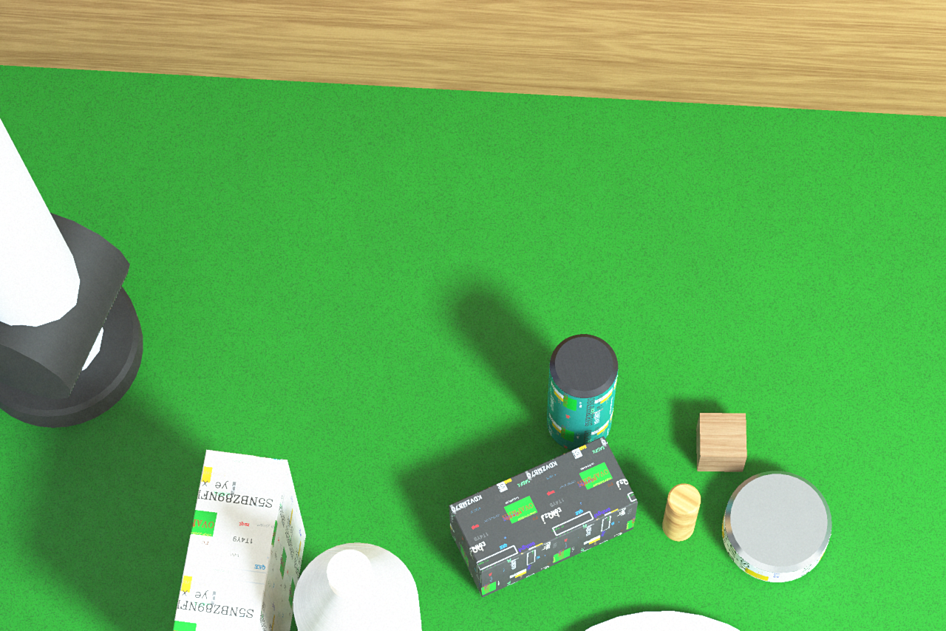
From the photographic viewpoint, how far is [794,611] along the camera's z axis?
6.444 ft

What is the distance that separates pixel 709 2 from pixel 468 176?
271mm

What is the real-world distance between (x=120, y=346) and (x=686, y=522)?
0.48 m

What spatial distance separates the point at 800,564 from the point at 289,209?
20.81 inches

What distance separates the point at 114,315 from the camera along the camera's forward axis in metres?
2.03

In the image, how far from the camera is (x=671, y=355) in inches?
80.62

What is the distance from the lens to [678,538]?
77.89 inches

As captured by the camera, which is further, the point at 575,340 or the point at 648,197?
the point at 648,197

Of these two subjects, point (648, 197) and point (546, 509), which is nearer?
point (546, 509)

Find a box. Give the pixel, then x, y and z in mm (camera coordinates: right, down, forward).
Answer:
[542,516], at (54, 157, 1920)

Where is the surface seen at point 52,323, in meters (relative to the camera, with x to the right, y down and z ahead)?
(-0.326, 0.006, 1.908)

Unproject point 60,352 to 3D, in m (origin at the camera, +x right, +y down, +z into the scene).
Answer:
(-0.320, 0.028, 1.913)

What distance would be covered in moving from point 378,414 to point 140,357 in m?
0.20

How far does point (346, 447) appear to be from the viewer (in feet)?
6.63

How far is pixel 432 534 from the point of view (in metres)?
1.99

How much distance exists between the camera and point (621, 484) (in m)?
1.93

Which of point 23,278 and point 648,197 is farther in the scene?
point 648,197

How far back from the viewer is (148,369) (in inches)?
80.63
